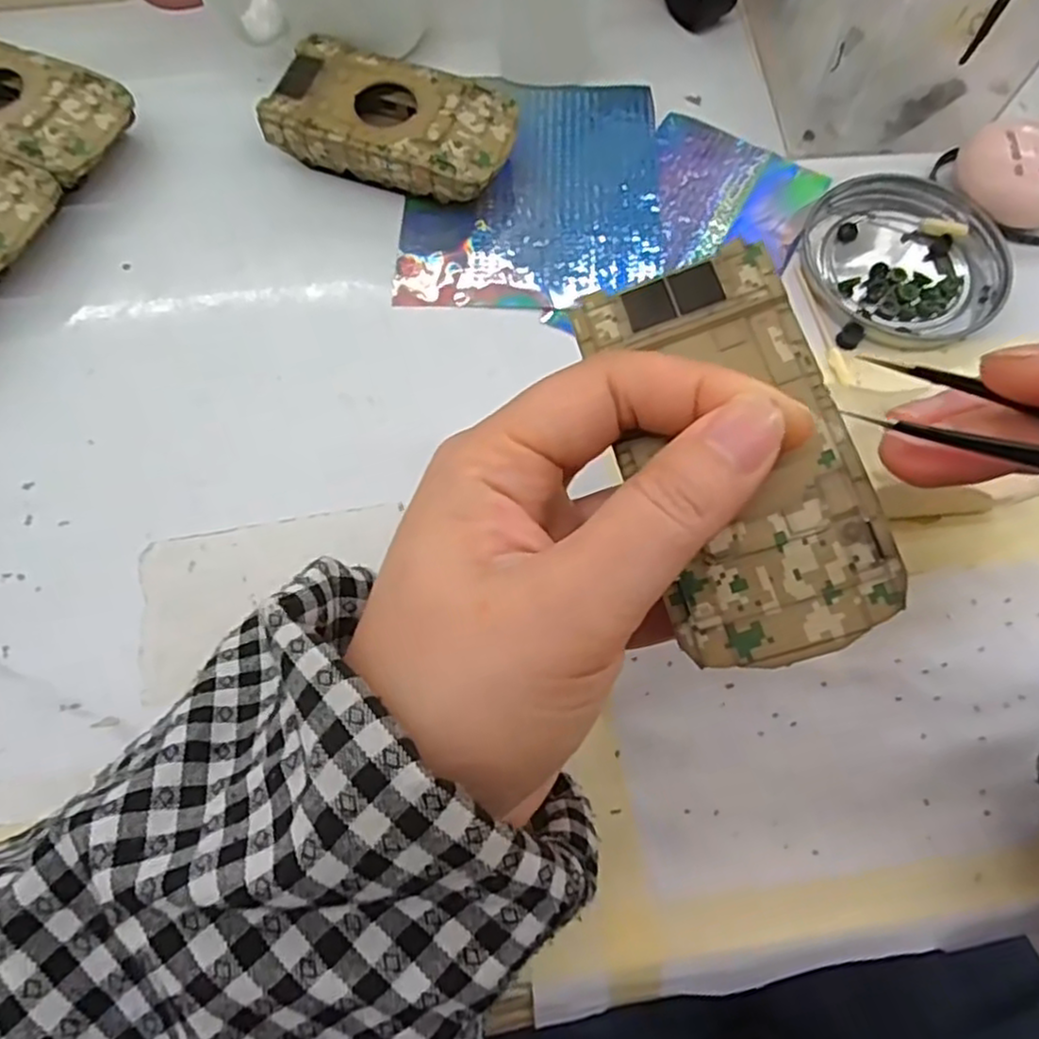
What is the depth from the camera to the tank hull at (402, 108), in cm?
30.0
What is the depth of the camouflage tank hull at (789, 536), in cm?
17.3
